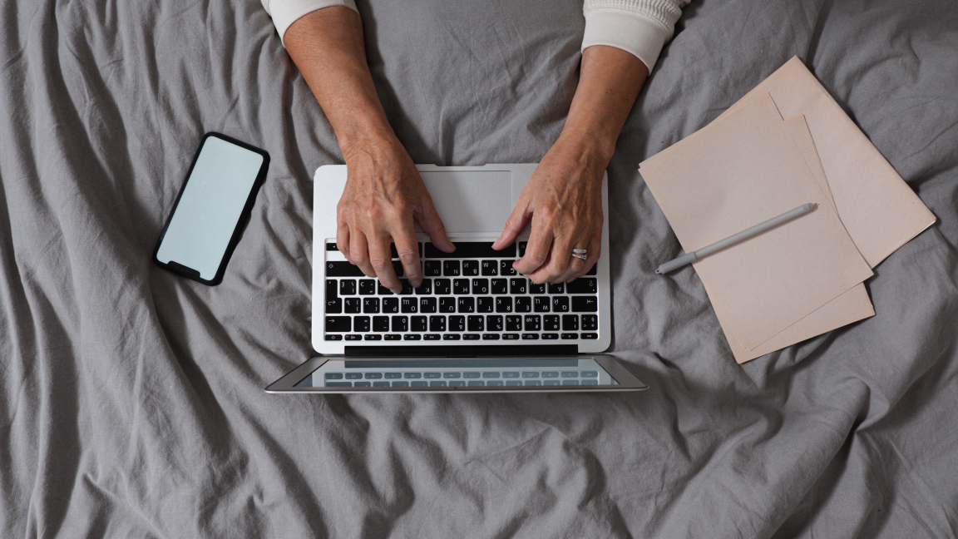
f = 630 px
Roughly how long would you say the smartphone near [211, 209] is? Roughly is fine. Reply in plain English.
6 inches or so.
What is the longest dimension of the white stylus pen? Roughly is fine. Reply in plain English.
About 7 inches, I think.
Estimate the smartphone near [211, 209]'s real width, not how big it looks in the image. Roughly is fine. Reply in plain English.
It's about 3 inches across.
Any idea how wide the laptop near [456, 305] is? Roughly is fine. Reply in plain English.
Looks like 11 inches.
The stacked paper: how wide? Roughly is fine. Reply in plain English.
It measures about 9 inches.
